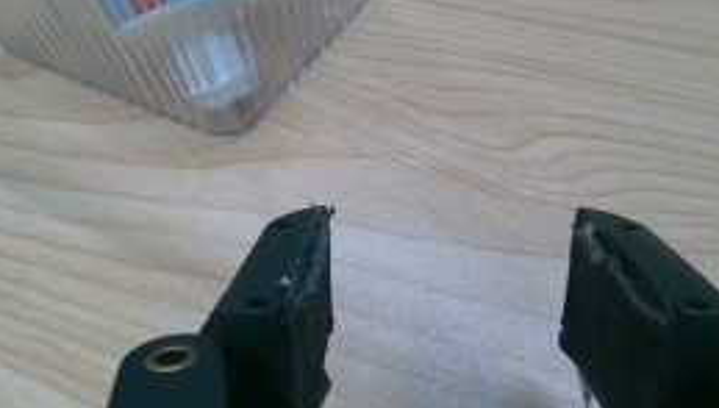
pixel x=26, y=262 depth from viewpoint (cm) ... 15
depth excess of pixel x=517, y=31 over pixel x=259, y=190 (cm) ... 3
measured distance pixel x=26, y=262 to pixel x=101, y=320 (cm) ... 3
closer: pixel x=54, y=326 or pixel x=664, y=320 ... pixel x=664, y=320
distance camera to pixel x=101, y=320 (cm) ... 14
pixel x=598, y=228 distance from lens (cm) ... 9
